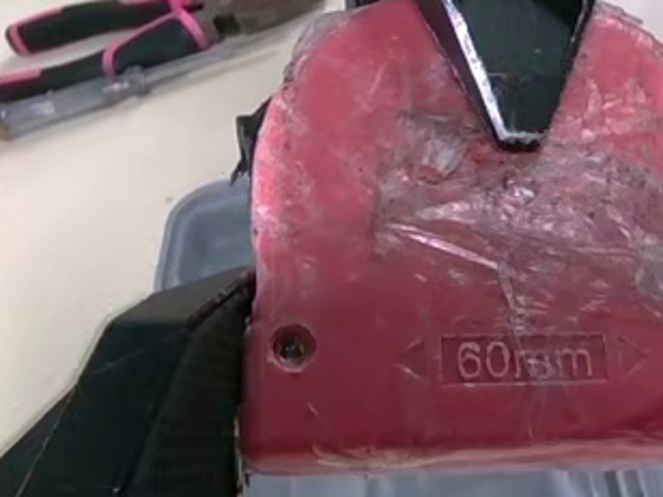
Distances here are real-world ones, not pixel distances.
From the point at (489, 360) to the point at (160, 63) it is 12 in.
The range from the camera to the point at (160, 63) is 14 in.
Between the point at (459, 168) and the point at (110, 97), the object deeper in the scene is the point at (110, 97).
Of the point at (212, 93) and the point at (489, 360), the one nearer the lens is the point at (489, 360).
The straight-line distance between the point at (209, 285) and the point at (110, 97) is 11 in.
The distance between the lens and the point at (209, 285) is 4 in.
